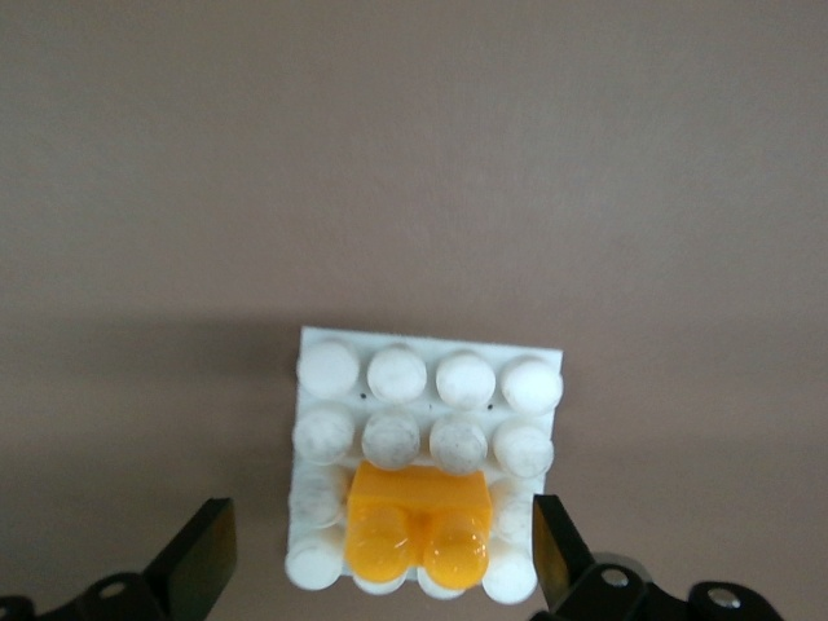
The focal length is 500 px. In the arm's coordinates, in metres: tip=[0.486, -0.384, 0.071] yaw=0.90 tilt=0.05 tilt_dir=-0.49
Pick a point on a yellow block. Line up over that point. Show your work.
Yellow block: pixel (417, 523)
Where the gripper would land: (393, 442)
Gap right in the picture ≈ 0.009 m
Gap up in the picture ≈ -0.022 m
Picture right, in the arm's axes = (cos(yaw), sin(yaw)) = (cos(0.90), sin(0.90)) = (0.622, 0.783)
Picture up, in the arm's axes = (-sin(yaw), cos(yaw)) = (-0.783, 0.622)
Move = gap right × picture right + gap up × picture up = 0.009 × (0.622, 0.783) + (-0.022) × (-0.783, 0.622) = (0.023, -0.007) m
New position = tip + move = (0.486, -0.384) + (0.023, -0.007) = (0.509, -0.391) m
Length of the move = √(0.023² + (-0.007)²) = 0.024 m
Lined up to begin with (within 0.02 m)? 0.024 ≥ 0.02, so no
